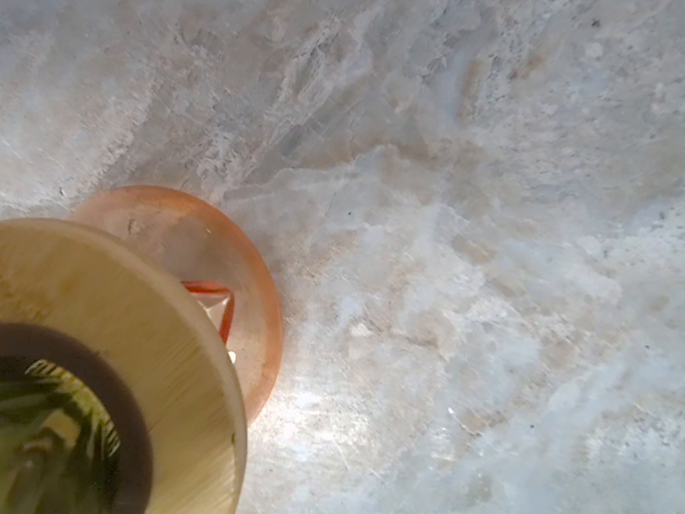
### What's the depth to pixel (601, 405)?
Pixel (601, 405) is at a depth of 21.8 cm.

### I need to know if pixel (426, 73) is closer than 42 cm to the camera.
Yes

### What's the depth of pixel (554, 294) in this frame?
The distance from the camera to pixel (554, 294) is 21.1 cm.

